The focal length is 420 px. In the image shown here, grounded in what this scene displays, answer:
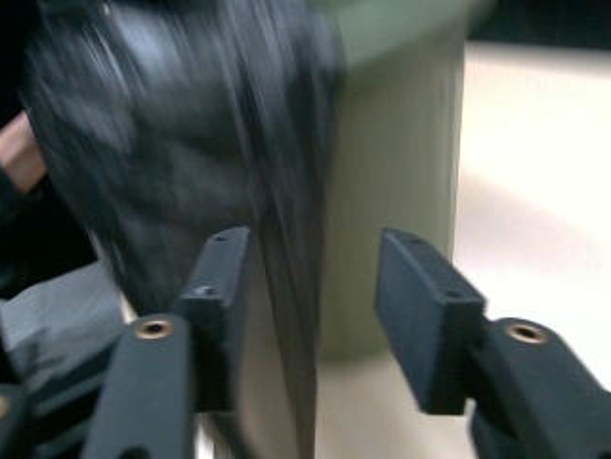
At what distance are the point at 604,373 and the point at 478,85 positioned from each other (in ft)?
1.366

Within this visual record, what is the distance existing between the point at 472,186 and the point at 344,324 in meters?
0.205

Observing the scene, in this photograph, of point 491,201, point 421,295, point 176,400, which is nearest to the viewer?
point 176,400

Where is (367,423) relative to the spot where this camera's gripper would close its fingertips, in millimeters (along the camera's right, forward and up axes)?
(35, 122, -102)

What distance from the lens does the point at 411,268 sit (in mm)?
82

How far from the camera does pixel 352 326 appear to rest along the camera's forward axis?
25.4 cm

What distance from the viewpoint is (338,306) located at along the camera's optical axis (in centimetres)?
24.5

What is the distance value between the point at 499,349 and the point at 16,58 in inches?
50.27

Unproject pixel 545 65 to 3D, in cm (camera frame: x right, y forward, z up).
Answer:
(29.9, 54.2, 20.5)

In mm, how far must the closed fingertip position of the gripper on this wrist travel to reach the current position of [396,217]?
114

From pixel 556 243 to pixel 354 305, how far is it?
0.541 ft

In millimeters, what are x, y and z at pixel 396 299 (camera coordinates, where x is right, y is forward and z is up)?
(19, 89, -15)

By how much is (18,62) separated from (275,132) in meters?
1.183

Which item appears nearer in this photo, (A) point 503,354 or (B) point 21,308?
(A) point 503,354

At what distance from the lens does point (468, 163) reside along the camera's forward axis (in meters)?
0.415

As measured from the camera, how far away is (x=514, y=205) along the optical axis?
35.0 centimetres

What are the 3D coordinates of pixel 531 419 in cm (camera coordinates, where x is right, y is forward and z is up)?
(2.7, 5.1, -2.3)

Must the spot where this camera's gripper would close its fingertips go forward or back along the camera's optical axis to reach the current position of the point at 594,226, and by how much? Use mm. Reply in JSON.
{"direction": "forward", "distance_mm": 199}

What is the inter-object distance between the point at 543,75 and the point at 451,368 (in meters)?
0.561

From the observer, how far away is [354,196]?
205 mm

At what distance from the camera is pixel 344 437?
0.759ft

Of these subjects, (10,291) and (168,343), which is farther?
(10,291)

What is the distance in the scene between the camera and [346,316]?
24.9cm

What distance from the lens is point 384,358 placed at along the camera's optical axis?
26.4cm

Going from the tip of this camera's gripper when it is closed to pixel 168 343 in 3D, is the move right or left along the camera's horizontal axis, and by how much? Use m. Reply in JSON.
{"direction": "left", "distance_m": 0.021}

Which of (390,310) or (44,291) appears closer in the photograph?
(390,310)

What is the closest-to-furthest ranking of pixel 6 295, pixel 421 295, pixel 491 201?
1. pixel 421 295
2. pixel 491 201
3. pixel 6 295
